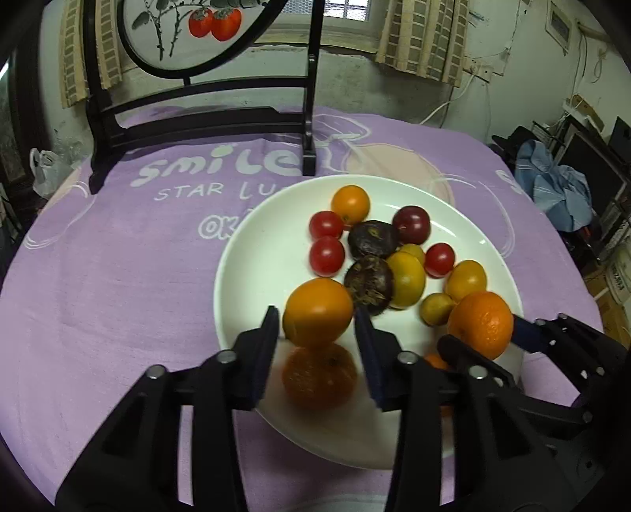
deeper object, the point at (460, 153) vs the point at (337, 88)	The point at (337, 88).
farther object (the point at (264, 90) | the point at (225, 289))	The point at (264, 90).
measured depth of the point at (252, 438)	11.5 centimeters.
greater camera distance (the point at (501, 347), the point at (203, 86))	The point at (203, 86).
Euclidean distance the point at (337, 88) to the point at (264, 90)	28.1 centimeters.
